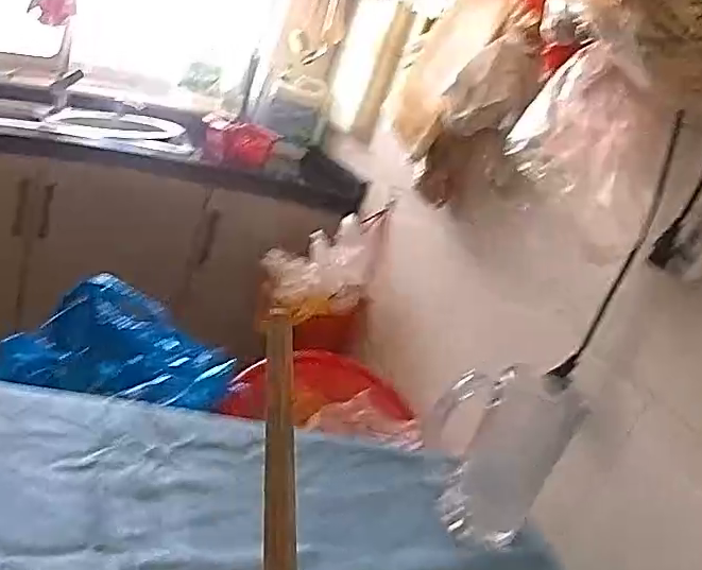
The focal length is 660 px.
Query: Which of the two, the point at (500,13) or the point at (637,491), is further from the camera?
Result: the point at (500,13)
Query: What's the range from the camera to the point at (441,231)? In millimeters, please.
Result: around 1158 millimeters
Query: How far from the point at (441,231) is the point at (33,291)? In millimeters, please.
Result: around 874 millimeters
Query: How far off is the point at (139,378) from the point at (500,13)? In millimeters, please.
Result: around 778 millimeters
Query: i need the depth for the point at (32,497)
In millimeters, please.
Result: around 396 millimeters
